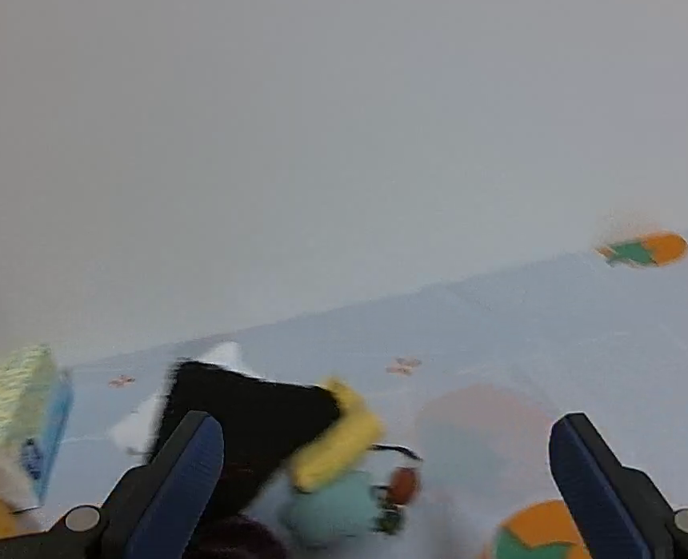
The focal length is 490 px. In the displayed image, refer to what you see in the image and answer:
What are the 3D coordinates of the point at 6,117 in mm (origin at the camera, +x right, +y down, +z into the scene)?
(-263, -124, 298)

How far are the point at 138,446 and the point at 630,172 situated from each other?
0.42 m

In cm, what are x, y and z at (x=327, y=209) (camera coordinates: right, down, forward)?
(-1.2, -5.1, 35.6)

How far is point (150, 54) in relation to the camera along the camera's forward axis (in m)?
0.30

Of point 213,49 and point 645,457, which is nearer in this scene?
point 645,457

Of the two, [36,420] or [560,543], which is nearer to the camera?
[560,543]

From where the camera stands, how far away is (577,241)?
0.39 metres

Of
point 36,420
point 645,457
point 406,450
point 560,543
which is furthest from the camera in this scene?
point 36,420

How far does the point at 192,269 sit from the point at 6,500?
0.709 ft

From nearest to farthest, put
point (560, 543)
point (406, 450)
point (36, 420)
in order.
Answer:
1. point (560, 543)
2. point (406, 450)
3. point (36, 420)

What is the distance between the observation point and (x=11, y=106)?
295mm

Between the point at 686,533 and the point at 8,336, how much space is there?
1.558 ft

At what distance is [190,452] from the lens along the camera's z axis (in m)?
0.10

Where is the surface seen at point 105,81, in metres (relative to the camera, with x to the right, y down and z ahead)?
(-0.172, -0.140, 0.300)

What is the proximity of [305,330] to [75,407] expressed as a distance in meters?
0.19

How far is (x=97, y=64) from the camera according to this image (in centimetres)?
29.4

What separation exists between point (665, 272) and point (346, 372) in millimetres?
260

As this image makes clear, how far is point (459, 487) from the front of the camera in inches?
7.91

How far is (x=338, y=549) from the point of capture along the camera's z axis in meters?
0.18

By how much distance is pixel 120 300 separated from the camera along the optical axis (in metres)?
0.37

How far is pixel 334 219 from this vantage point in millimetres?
359

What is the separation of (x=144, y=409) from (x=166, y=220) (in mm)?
144

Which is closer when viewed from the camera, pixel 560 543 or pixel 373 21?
pixel 560 543
